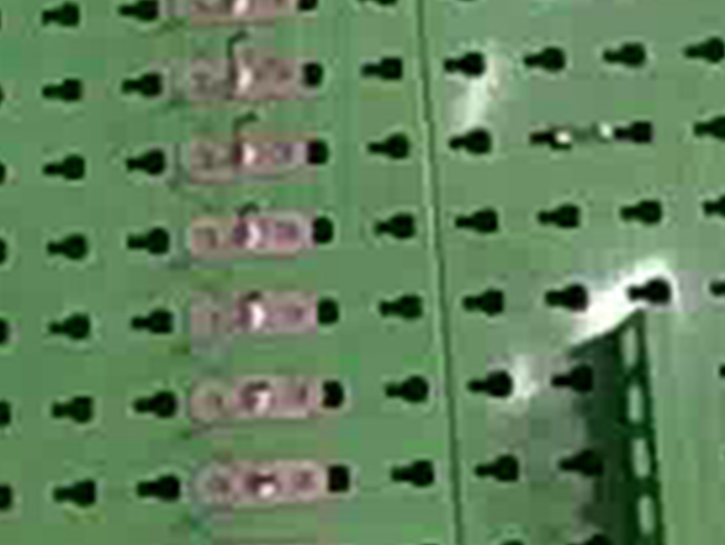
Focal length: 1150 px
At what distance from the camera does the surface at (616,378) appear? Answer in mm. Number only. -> 682
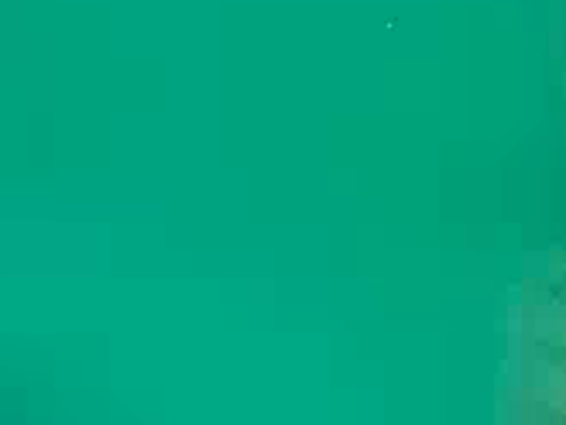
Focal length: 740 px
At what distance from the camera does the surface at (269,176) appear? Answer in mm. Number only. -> 541
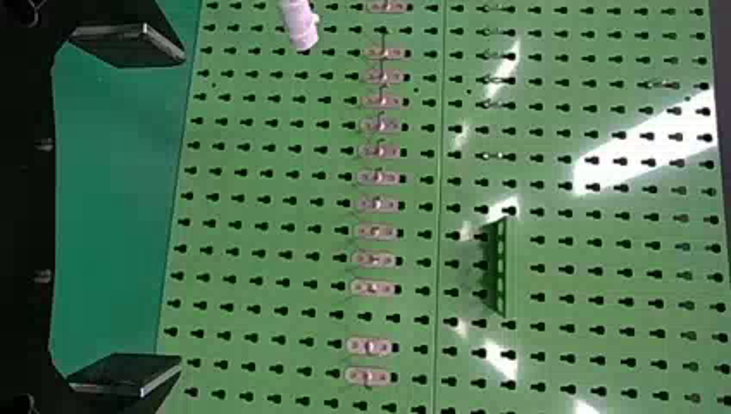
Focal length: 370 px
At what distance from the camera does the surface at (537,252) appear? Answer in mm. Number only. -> 655
